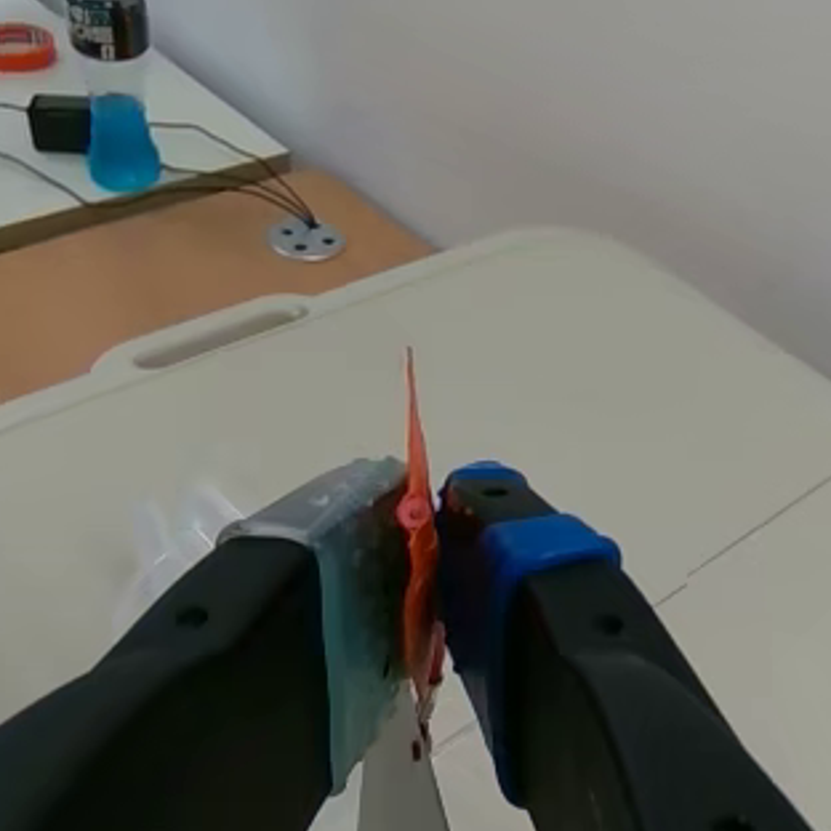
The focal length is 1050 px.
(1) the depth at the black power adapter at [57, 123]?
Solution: roughly 105.0 centimeters
